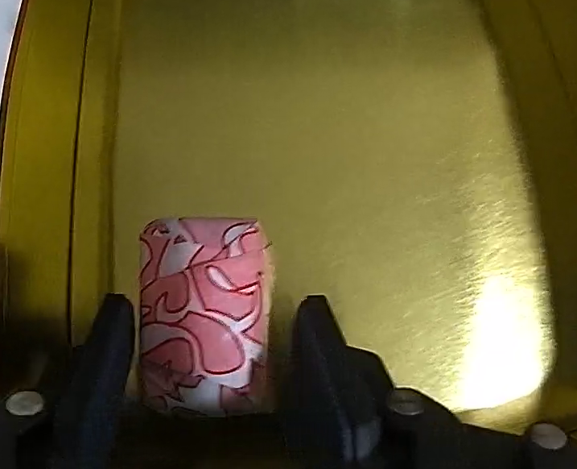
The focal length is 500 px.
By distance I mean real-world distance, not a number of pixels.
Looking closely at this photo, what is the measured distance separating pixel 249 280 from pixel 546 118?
4.90 inches

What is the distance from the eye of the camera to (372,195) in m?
0.153

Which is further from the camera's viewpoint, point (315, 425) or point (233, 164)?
point (233, 164)

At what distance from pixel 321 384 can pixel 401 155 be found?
0.298 feet

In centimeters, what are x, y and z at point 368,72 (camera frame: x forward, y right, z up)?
(16.3, 2.8, 5.5)

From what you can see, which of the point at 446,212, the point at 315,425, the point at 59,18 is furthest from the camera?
the point at 446,212

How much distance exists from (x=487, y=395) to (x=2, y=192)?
0.145 meters

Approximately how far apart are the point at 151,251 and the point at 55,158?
4.3 cm

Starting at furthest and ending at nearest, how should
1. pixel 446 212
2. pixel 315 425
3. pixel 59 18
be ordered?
1. pixel 446 212
2. pixel 59 18
3. pixel 315 425

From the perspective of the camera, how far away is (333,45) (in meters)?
0.165

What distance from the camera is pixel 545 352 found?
0.144 meters

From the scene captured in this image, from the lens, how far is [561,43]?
156mm

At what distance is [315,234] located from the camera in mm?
150

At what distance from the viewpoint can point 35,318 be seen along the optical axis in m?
0.110

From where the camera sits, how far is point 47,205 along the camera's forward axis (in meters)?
0.124

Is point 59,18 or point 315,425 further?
point 59,18

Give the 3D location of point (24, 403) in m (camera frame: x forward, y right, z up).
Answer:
(0.073, -0.044, -0.030)

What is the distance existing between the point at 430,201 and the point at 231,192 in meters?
0.063

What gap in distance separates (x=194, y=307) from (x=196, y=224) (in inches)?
0.85

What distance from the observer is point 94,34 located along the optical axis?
15.9cm

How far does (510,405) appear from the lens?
0.140 metres

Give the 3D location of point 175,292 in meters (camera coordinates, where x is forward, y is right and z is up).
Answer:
(0.116, -0.027, -0.014)

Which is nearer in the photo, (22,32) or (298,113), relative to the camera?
(22,32)
